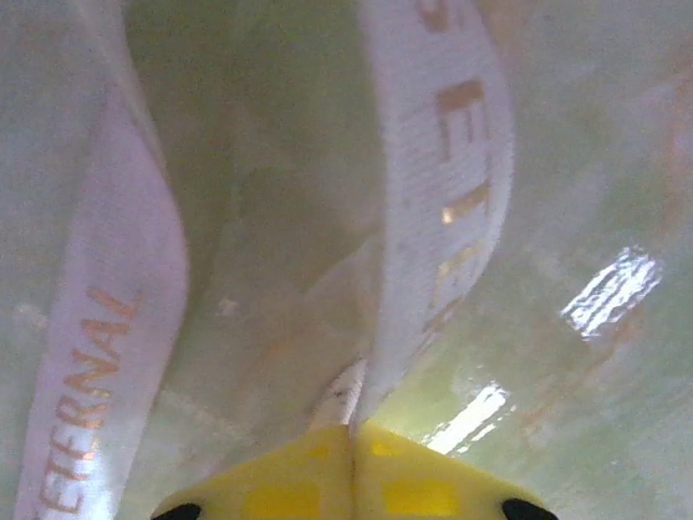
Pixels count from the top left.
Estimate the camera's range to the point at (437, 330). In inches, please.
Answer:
about 3.4 inches
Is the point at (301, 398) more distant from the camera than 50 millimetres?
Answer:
yes
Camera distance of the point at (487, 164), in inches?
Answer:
about 2.9 inches
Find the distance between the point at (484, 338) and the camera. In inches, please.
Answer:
about 3.4 inches
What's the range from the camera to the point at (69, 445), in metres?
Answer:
about 0.103 metres
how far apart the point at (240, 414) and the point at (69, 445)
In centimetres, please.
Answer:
about 4.0 centimetres
